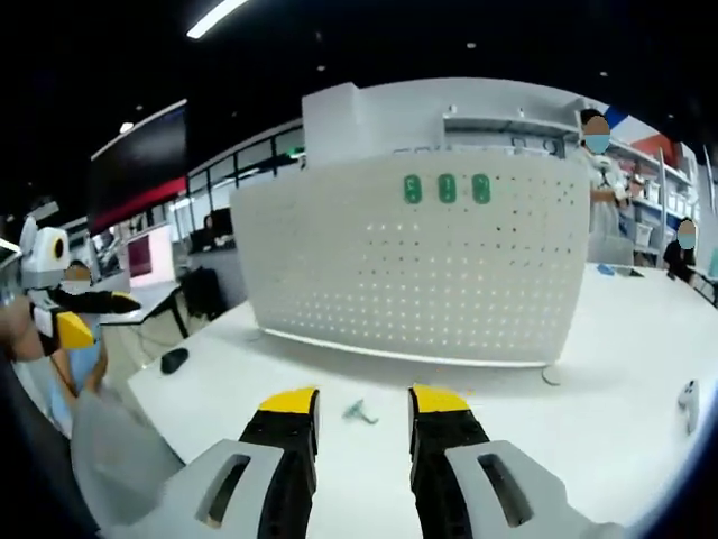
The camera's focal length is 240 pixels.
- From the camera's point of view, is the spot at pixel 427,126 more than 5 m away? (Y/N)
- N
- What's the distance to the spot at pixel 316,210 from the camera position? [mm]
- 405 mm
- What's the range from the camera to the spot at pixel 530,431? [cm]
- 22.6 cm
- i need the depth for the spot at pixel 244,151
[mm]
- 3727 mm
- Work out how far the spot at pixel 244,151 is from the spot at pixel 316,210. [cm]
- 464.5 cm
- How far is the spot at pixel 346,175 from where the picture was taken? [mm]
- 364 mm
